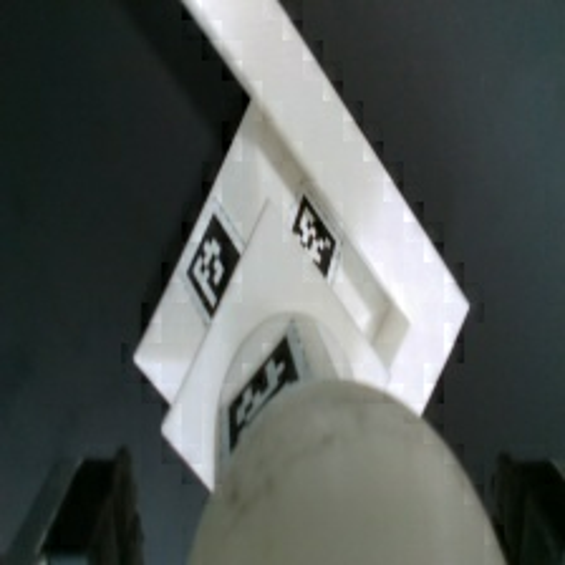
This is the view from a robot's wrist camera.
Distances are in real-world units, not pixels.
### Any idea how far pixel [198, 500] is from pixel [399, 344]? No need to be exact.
I'd say 11 centimeters.

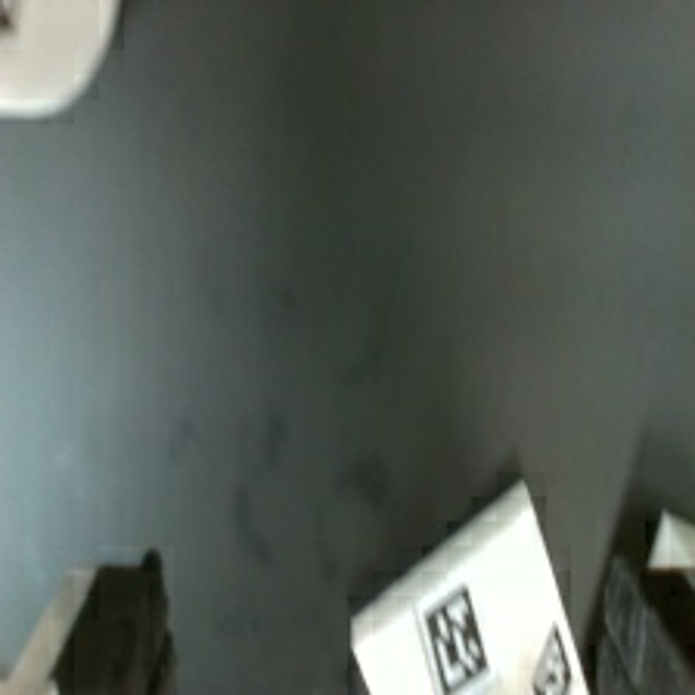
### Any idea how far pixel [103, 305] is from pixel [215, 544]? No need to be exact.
I'd say 7 centimeters.

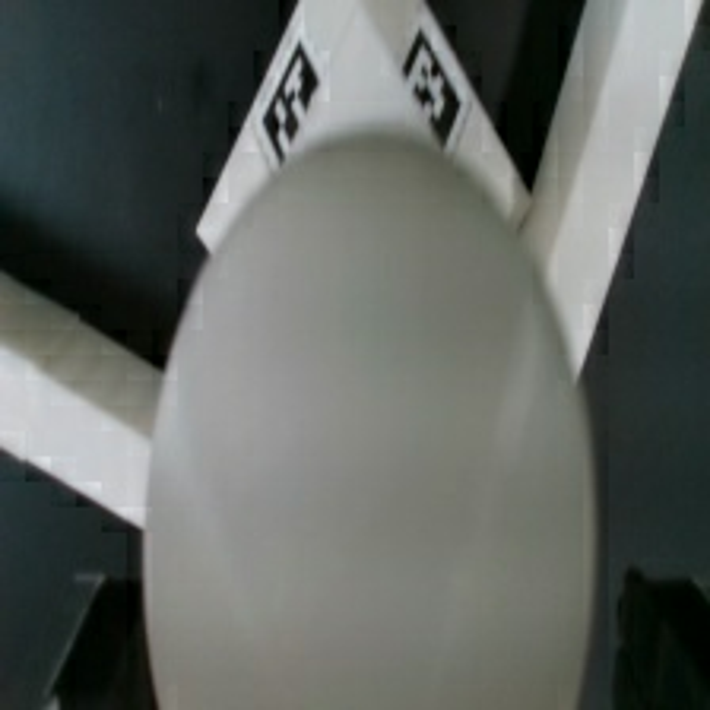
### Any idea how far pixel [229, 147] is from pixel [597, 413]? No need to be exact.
I'd say 16 centimeters.

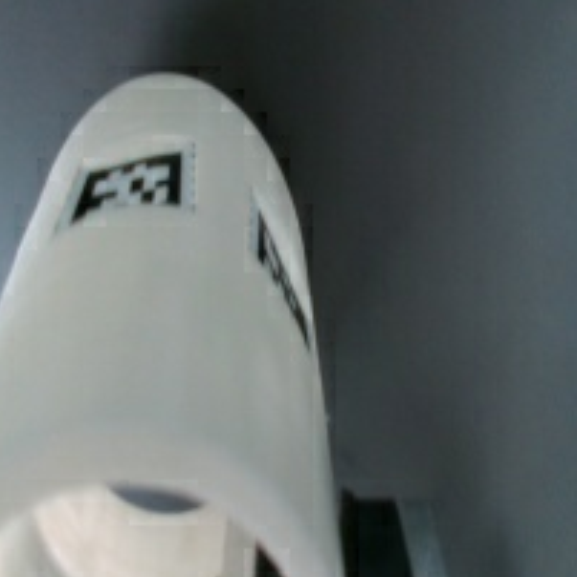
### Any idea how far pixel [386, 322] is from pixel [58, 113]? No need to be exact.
I'd say 12 centimeters.

